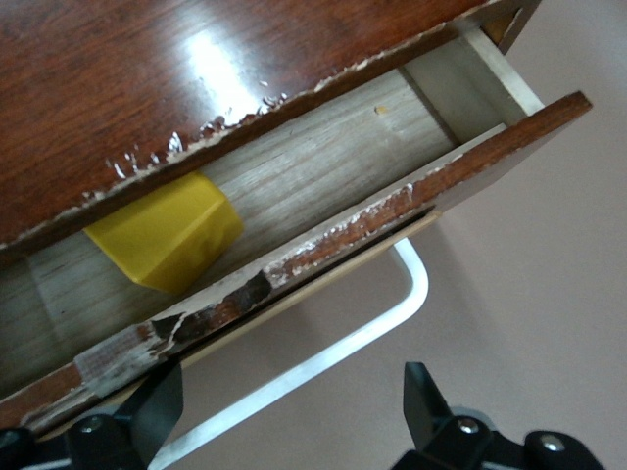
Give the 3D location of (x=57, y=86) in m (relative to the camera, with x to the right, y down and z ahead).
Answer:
(-0.084, -0.050, 0.122)

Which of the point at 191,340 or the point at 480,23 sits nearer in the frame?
the point at 191,340

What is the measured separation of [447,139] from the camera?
22.0 centimetres

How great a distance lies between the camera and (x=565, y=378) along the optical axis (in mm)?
301

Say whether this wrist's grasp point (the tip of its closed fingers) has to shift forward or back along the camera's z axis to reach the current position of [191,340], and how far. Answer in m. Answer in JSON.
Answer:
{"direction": "back", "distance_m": 0.047}

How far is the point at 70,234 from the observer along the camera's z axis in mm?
121

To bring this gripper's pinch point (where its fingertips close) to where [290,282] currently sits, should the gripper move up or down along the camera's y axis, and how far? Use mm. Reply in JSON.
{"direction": "up", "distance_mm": 48}

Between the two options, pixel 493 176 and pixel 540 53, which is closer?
pixel 493 176

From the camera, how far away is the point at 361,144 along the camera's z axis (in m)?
0.217

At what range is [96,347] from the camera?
112mm

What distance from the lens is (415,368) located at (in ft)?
0.464

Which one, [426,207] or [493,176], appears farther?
[493,176]

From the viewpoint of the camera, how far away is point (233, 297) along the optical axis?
0.118 metres

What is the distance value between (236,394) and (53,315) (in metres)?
0.153

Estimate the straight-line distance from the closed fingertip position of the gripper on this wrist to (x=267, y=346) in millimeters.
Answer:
146

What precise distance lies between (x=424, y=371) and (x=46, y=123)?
0.504 ft

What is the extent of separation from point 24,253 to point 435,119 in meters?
0.206

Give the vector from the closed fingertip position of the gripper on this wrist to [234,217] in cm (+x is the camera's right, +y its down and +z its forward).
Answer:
(-2.8, -7.2, 1.3)

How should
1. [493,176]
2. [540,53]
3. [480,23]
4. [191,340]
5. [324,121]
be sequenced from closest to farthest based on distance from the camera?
1. [191,340]
2. [480,23]
3. [493,176]
4. [324,121]
5. [540,53]

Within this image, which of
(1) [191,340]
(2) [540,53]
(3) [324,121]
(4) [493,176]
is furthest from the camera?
(2) [540,53]

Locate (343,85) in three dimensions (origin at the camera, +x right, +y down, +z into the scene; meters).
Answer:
(0.009, -0.053, 0.130)

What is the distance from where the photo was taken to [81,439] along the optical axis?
9.8 centimetres

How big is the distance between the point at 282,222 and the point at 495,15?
13.1cm

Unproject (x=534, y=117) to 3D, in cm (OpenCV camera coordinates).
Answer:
(7.7, -4.3, 13.3)

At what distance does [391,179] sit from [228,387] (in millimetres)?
204

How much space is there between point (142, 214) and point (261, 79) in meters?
0.069

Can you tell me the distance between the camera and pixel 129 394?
134 millimetres
